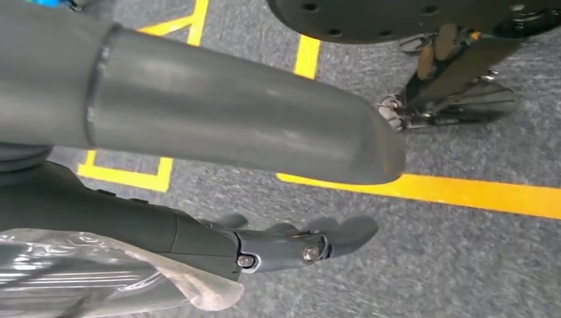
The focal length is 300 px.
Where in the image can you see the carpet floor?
[464, 265]

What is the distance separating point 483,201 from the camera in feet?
1.872
